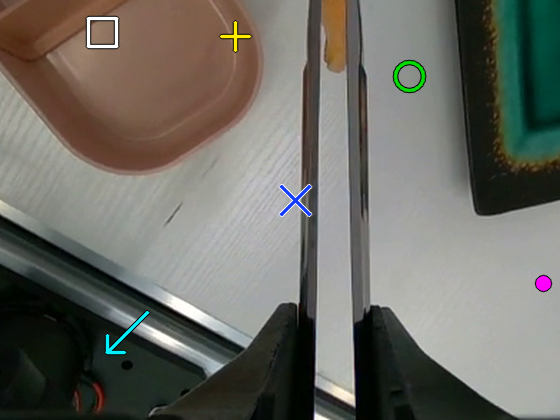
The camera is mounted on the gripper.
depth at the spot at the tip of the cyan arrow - 13.2 inches
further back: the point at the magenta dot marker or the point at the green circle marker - the point at the magenta dot marker
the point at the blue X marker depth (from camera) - 13.0 inches
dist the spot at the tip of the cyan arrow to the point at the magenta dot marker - 11.4 inches
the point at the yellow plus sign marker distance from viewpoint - 11.6 inches
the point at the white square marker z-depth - 11.3 inches
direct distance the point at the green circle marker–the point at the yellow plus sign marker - 3.9 inches
